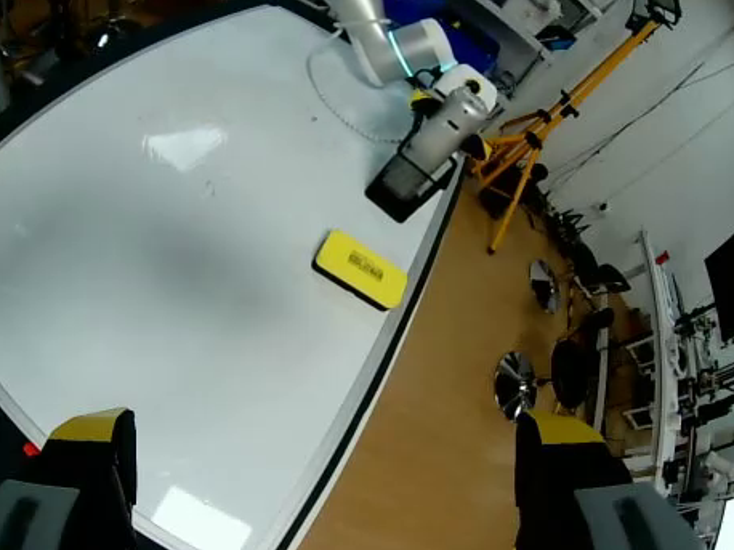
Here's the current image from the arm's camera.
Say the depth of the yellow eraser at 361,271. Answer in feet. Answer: About 1.3 feet.
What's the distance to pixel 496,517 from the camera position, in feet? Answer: 4.1 feet.
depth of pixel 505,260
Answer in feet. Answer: Roughly 6.3 feet.
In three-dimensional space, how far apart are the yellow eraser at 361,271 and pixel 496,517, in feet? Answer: It comes to 5.2 feet.
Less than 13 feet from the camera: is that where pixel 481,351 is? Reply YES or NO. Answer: YES
